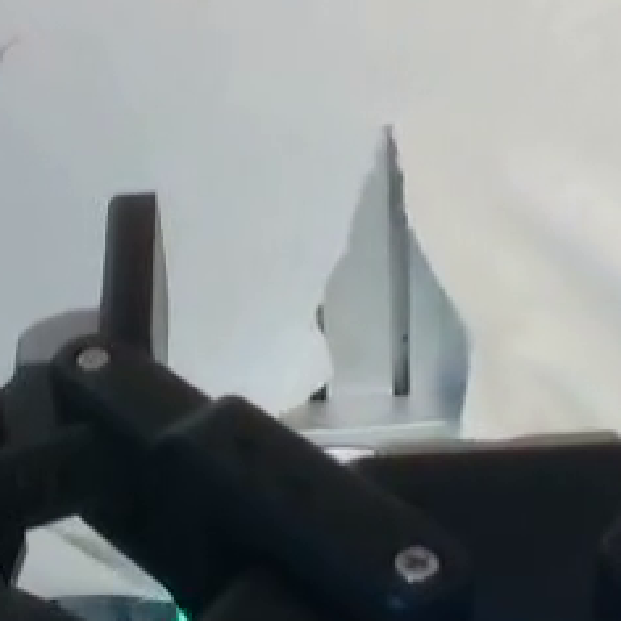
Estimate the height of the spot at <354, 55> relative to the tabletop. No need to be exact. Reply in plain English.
Its height is 0 centimetres.
